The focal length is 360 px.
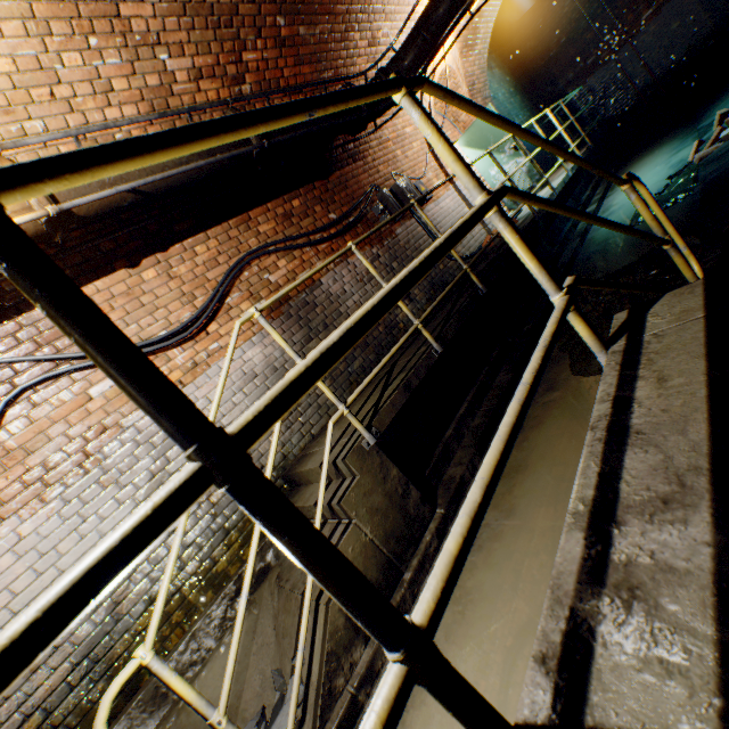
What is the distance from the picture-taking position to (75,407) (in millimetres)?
3021

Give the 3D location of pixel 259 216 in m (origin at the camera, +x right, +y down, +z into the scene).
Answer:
(-1.30, -1.82, 4.49)

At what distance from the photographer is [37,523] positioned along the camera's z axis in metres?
2.70

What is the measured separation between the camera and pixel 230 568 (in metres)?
3.26

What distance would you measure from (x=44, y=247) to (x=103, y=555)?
12.0 feet

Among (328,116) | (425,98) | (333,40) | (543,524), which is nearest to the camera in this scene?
(543,524)

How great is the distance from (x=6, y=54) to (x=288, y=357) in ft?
10.2

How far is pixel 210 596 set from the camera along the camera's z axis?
10.2 feet

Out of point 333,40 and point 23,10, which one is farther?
point 333,40

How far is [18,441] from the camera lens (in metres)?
2.77

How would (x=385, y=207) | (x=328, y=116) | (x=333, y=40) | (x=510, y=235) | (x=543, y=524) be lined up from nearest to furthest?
(x=510, y=235), (x=543, y=524), (x=328, y=116), (x=333, y=40), (x=385, y=207)

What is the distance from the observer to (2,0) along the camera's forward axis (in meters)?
2.37

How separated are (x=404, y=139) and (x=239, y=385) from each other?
567cm

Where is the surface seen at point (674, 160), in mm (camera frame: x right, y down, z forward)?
(5449, -3589, 6398)

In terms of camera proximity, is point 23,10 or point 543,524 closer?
point 543,524

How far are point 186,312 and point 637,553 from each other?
3.93 metres

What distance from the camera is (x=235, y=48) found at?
3805 mm

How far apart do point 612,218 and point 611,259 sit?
2.07 m

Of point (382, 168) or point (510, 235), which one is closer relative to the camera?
point (510, 235)

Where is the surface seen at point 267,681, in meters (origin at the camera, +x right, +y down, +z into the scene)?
(-0.68, 2.20, 2.53)

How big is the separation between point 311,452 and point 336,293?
89.8 inches

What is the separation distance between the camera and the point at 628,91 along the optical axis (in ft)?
37.1

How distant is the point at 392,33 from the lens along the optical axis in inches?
227
